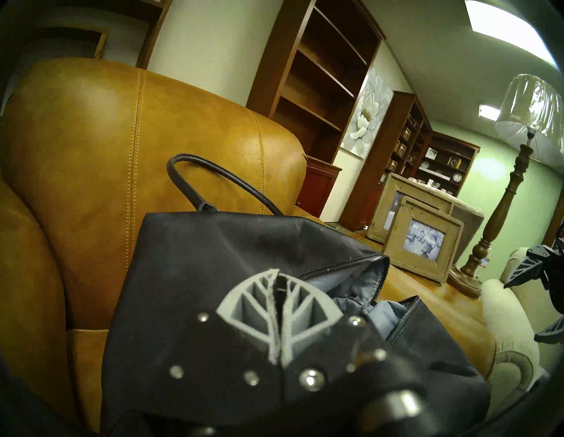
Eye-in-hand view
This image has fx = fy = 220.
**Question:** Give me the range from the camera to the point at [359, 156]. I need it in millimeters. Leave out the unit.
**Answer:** 2951

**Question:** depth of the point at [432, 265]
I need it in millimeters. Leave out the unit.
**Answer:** 759

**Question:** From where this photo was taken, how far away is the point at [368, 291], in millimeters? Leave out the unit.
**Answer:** 300

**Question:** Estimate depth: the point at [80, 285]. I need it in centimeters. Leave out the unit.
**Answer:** 29.0

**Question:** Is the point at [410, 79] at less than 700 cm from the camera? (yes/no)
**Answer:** Yes

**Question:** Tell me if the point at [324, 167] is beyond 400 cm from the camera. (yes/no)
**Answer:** No

